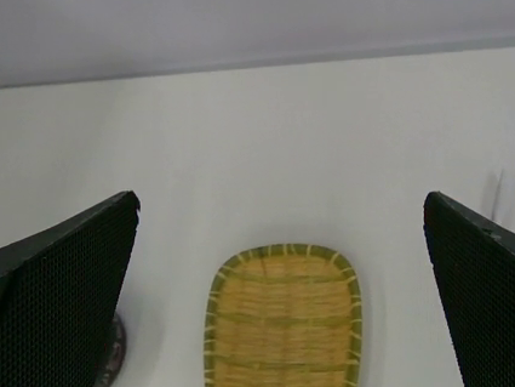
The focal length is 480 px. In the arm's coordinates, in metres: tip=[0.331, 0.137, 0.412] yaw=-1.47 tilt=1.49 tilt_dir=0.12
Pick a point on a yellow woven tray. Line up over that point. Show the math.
Yellow woven tray: pixel (284, 305)
Spot straight below the gripper: (378, 383)
Offset right in the picture ≈ -0.094 m
Offset up in the picture ≈ 0.081 m
Picture right, in the arm's axes = (cos(yaw), sin(yaw)) = (cos(-1.47), sin(-1.47)) = (0.101, -0.995)
Picture up, in the arm's axes = (-sin(yaw), cos(yaw)) = (0.995, 0.101)
Move = offset right × picture right + offset up × picture up = -0.094 × (0.101, -0.995) + 0.081 × (0.995, 0.101) = (0.071, 0.102) m
Target = tip + move = (0.331, 0.137) + (0.071, 0.102) = (0.402, 0.239) m
Length of the move = √(0.071² + 0.102²) = 0.124 m
Lined up already (within 0.02 m)? 0.124 ≥ 0.02, so no
